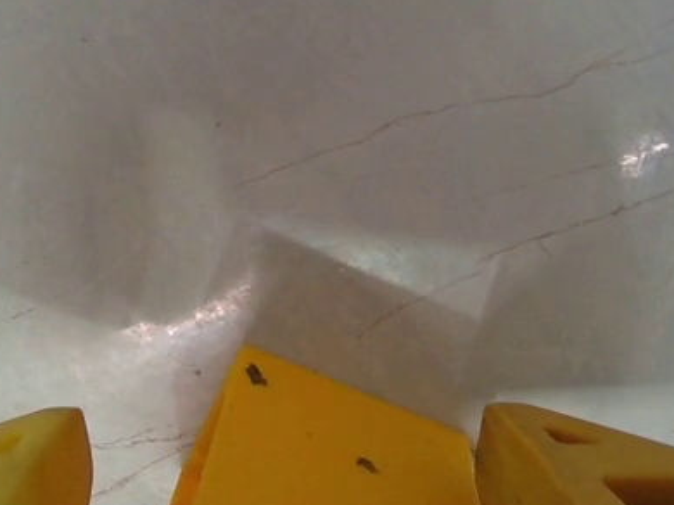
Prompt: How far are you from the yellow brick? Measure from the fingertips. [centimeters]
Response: about 0.6 cm

